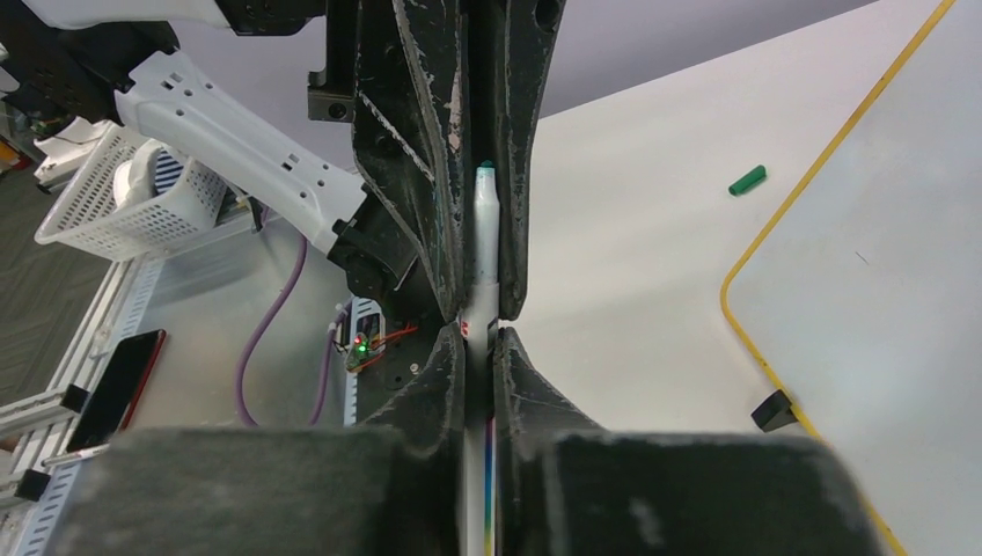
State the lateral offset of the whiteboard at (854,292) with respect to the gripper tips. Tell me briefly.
I'd say 23.2 cm to the right.

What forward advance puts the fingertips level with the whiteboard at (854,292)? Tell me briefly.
That'd be 11.0 cm.

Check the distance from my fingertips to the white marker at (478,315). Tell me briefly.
Roughly 2.3 cm.

